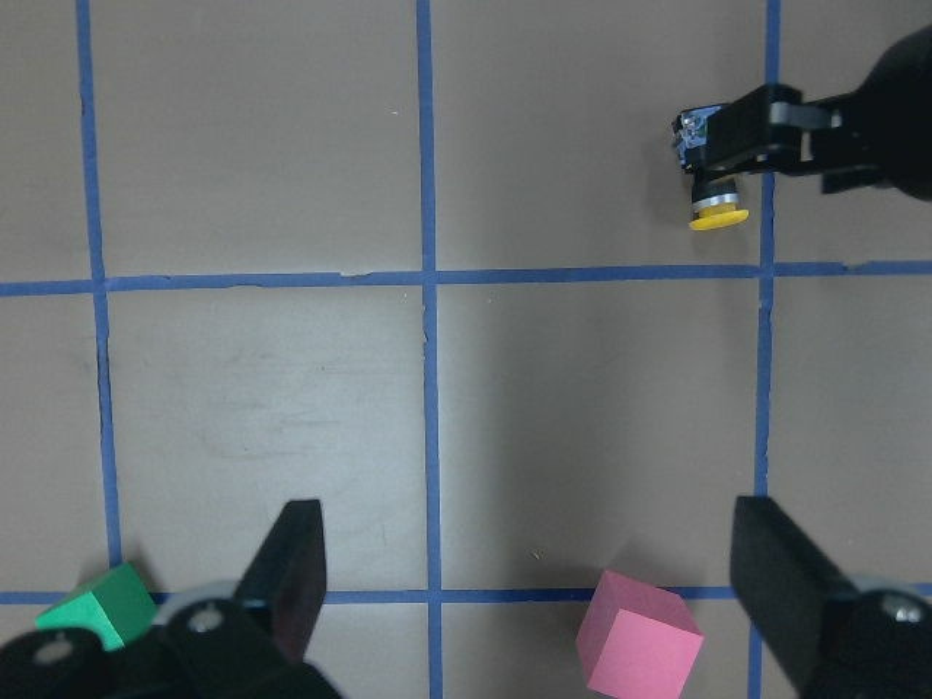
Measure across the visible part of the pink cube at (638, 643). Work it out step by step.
Real size ≈ 7.7 cm
Endpoints: (583, 623), (691, 662)
Size in pixels = √((691 − 583)² + (662 − 623)²) = 115 px
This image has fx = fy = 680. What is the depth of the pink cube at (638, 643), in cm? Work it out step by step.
Depth = focal length × real size / size in pixels = 680 × 7.7 / 115 = 45.5 cm
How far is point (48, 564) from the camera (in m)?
0.513
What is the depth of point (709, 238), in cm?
48.3
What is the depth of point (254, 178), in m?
0.482
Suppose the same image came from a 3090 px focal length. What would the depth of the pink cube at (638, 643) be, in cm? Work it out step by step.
Depth = focal length × real size / size in pixels = 3090 × 7.7 / 115 = 206.9 cm
